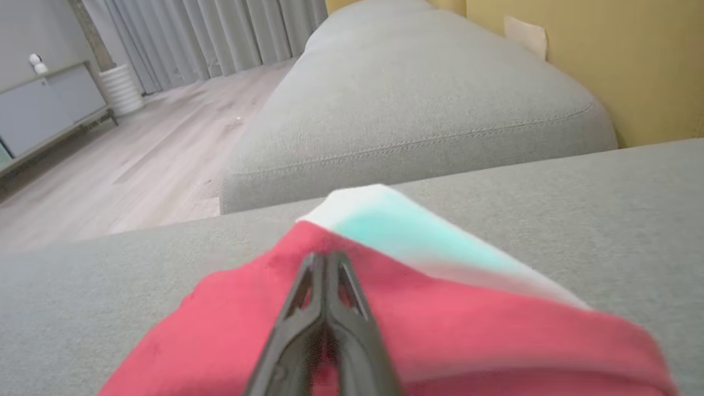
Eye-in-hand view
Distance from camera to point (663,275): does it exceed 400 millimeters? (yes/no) no
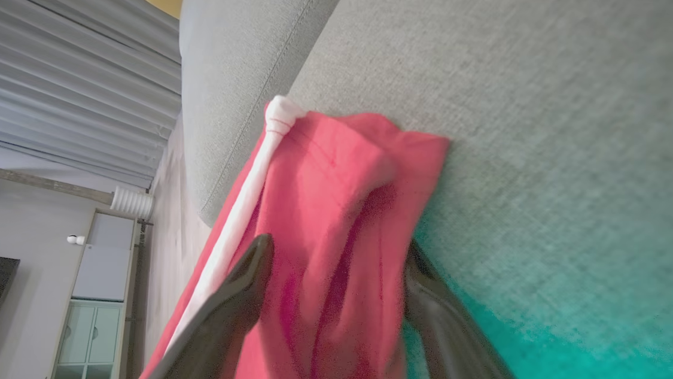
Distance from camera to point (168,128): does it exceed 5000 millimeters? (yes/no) no
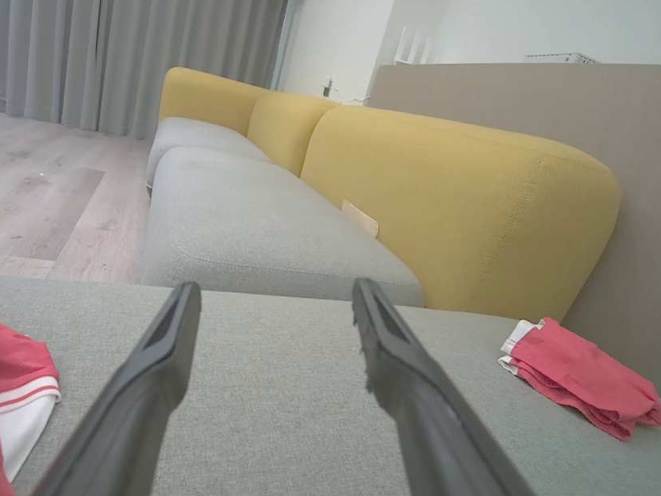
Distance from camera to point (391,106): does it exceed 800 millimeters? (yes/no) yes
